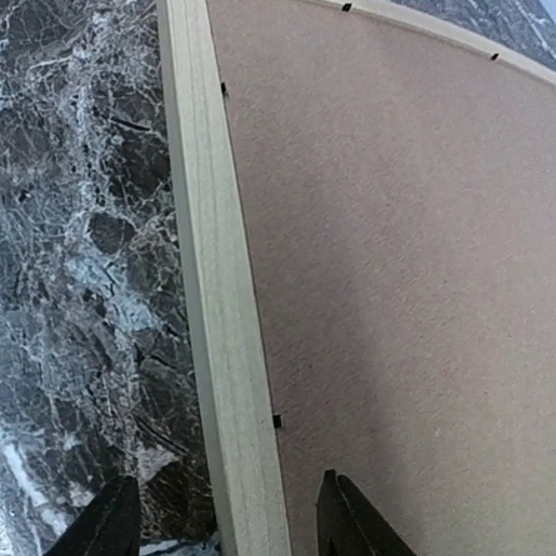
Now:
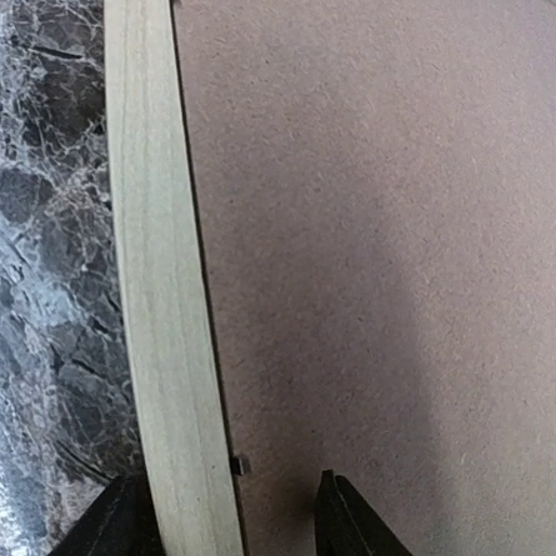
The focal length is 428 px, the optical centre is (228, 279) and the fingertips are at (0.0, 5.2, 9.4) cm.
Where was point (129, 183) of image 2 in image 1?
[204, 229]
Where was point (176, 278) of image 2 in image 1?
[237, 293]
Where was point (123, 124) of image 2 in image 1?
[198, 188]
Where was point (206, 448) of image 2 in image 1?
[257, 408]
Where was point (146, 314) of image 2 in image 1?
[218, 316]
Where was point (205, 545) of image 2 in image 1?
[256, 481]
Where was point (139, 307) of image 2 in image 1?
[213, 312]
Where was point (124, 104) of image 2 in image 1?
[197, 173]
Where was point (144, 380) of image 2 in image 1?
[216, 360]
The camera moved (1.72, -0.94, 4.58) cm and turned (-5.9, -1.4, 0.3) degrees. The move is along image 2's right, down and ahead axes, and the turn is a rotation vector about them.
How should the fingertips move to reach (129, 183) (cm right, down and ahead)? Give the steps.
In image 1: (204, 229)
Lens distortion: small
Without the rotation = (204, 229) rotated by (5.9, 1.4, -0.3) degrees = (214, 184)
Shift in x = 214 − 129 = 85 px
Pixels from centre = 214 − 228 = -14 px
Depth = (focal length × move right − pixels from centre × move ahead) ÷ shift = (428 × 1.72 − (-14) × 4.58) ÷ 85 = (736.16 − (-64.12)) ÷ 85 = 800.28 ÷ 85 = 9.4 cm
Right of the camera ≈ -2.3 cm
Down from the camera ≈ -2.2 cm
From the fingertips = (right, down, depth) − fingertips = (-2.3, -2.2, 9.4) − (0.0, 5.2, 9.4) = (-2.3, -7.4, 0.0) cm
Between the fingers? no
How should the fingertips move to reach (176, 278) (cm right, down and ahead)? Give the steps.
In image 1: (237, 293)
Lens distortion: small
Without the rotation = (237, 293) rotated by (5.9, 1.4, -0.3) degrees = (247, 249)
Shift in x = 247 − 176 = 71 px
Pixels from centre = 247 − 228 = 19 px
Depth = (focal length × move right − pixels from centre × move ahead) ÷ shift = (428 × 1.72 − 19 × 4.58) ÷ 71 = (736.16 − 87.02) ÷ 71 = 649.14 ÷ 71 = 9.1 cm
Right of the camera = (x − centre x) × depth ÷ focal length = (176 − 228) × 9.1 ÷ 428 = -1.1 cm
Down from the camera = (y − centre y) × depth ÷ focal length = (278 − 279) × 9.1 ÷ 428 = 0.0 cm
From the fingertips = (right, down, depth) − fingertips = (-1.1, 0.0, 9.1) − (0.0, 5.2, 9.4) = (-1.1, -5.2, -0.3) cm
Between the fingers? no
